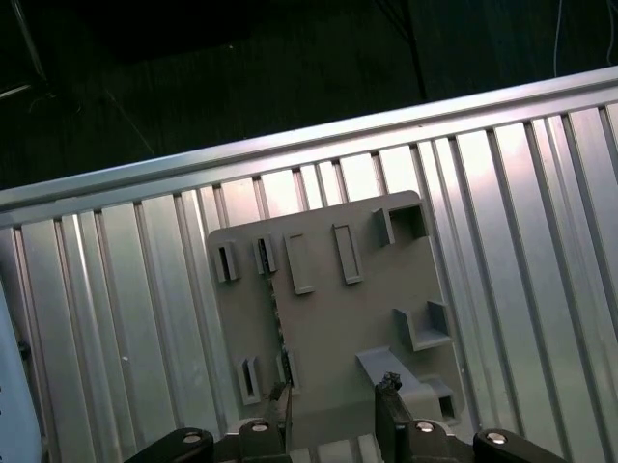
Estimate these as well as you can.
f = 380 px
Q: Taking depth into account, what's the distance between point x=585, y=124 and the grey holder @ x=328, y=317?
A: 32 cm
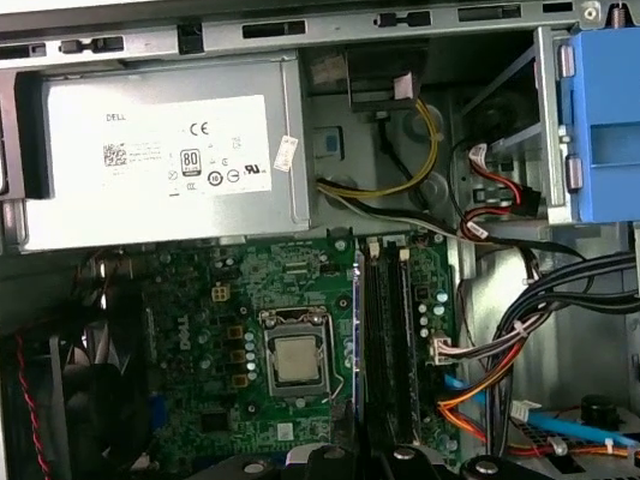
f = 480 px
Q: Taking depth into account, what's the distance between the grey power supply @ x=165, y=151 and the blue drive bracket @ x=626, y=121?
A: 20 cm
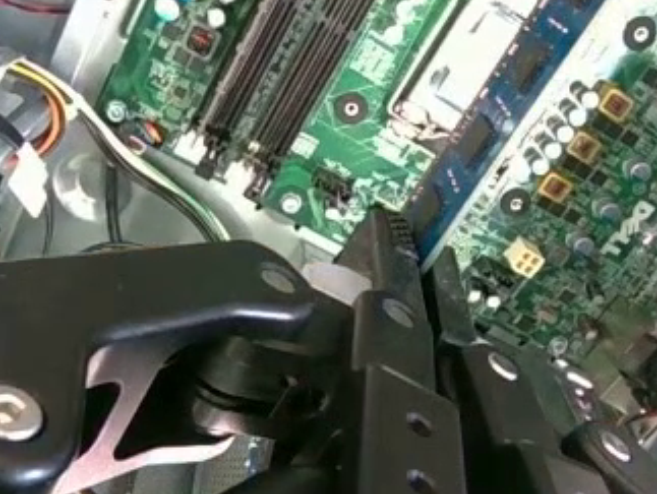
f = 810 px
Q: Taking depth into account, what's the distance between the silver processor socket @ x=476, y=31 and point x=472, y=251?
A: 9 cm
